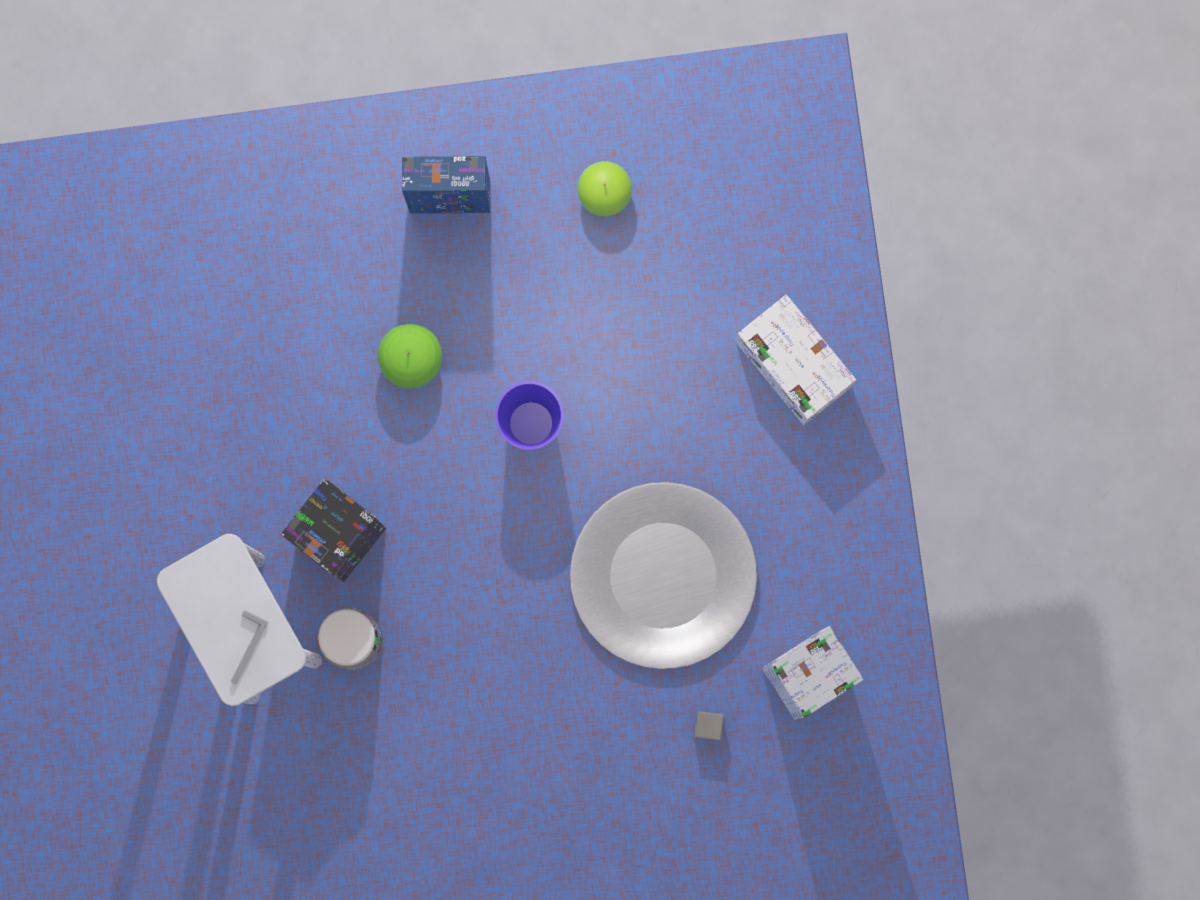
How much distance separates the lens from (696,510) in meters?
4.013

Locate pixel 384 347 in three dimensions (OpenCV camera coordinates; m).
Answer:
(-0.241, -0.115, 3.985)

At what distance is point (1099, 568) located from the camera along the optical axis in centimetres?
492.9

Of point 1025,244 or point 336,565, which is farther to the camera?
point 1025,244

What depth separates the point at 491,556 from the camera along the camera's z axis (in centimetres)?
402.0

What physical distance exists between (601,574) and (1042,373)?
1151 millimetres

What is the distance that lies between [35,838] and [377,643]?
455 millimetres

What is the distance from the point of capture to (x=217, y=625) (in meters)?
3.758

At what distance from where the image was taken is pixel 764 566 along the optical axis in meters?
4.019

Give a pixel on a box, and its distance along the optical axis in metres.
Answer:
(333,530), 3.826 metres

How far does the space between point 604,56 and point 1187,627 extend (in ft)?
3.729

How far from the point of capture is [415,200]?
12.978 ft

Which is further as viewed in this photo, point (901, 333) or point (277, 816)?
point (901, 333)

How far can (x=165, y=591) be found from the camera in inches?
148.07

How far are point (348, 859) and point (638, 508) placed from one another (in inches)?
20.13

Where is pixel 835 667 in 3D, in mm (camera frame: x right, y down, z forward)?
(253, 233, 3814)

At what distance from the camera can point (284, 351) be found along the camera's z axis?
404.0 cm
